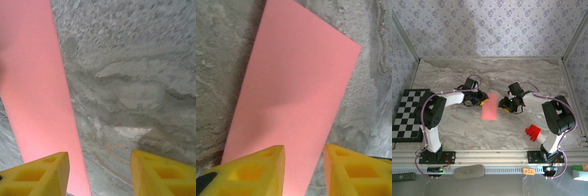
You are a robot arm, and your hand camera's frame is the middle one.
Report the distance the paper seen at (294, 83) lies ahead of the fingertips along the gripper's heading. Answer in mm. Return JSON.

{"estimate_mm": 28}

